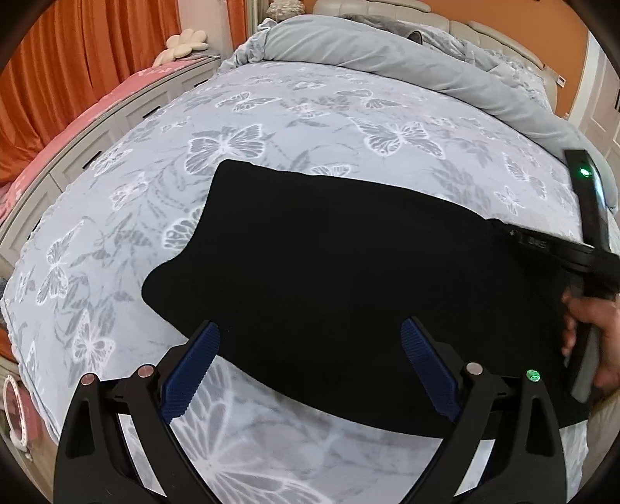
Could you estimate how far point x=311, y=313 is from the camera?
16.5 cm
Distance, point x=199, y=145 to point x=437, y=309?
37.3 cm
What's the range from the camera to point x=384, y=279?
17.8 cm
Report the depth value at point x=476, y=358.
14.2 cm
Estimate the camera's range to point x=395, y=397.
13.2 cm
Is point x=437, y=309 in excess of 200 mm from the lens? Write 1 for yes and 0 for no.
0
